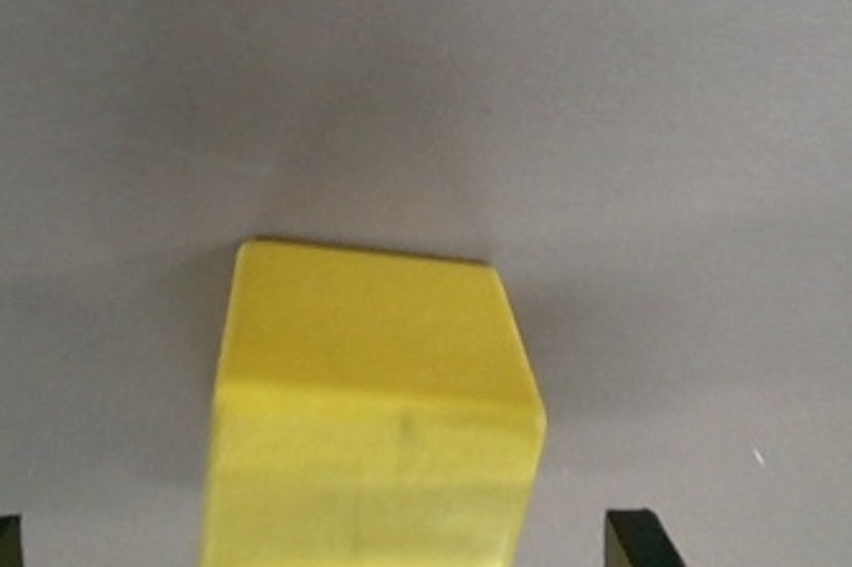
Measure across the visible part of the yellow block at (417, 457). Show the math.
Real size ≈ 4.6 cm
Edges: (213, 435), (534, 470)
Size in the image = √((534 − 213)² + (470 − 435)²) = 323 px
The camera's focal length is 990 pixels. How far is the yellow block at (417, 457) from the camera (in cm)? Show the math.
Depth = focal length × real size / size in the image = 990 × 4.6 / 323 = 14.1 cm
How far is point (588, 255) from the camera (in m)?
0.19
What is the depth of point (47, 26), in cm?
16.5
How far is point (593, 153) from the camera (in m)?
0.18
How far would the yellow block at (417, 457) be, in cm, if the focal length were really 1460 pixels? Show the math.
Depth = focal length × real size / size in the image = 1460 × 4.6 / 323 = 20.8 cm
